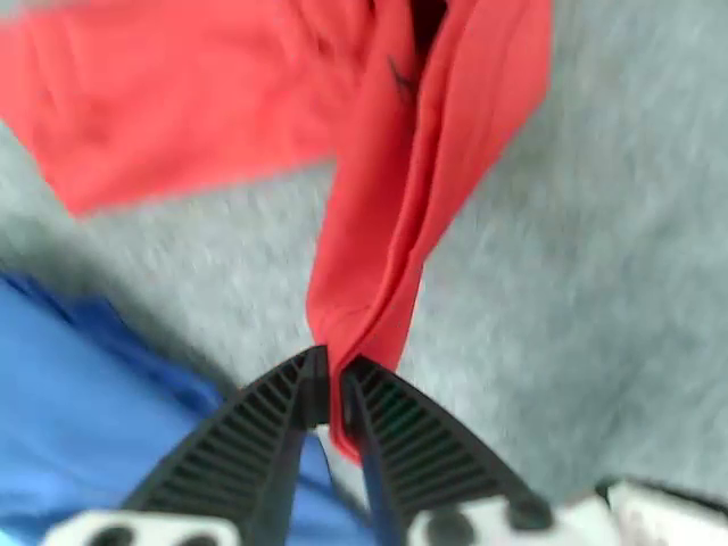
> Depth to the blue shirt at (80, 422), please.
22.6 cm.
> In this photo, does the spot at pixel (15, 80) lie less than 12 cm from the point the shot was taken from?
No.
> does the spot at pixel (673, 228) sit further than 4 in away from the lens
Yes.
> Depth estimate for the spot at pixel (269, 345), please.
Its depth is about 26.1 cm.
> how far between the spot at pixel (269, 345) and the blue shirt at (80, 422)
My estimate is 8.9 cm.
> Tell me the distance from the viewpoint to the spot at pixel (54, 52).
About 23.7 cm from the camera.
